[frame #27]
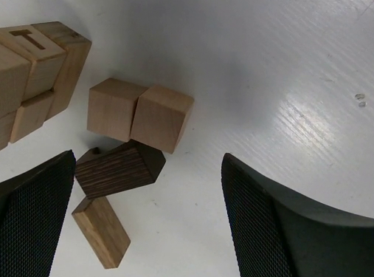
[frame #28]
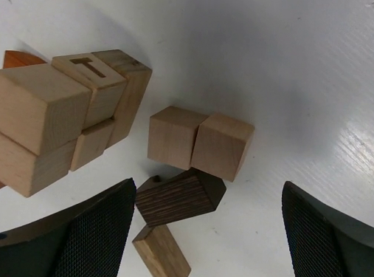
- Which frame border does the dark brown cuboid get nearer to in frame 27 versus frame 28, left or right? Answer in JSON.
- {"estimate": "left"}
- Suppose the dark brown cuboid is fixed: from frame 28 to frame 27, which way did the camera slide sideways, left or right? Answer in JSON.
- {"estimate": "right"}
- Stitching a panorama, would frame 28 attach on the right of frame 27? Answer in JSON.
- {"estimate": "no"}
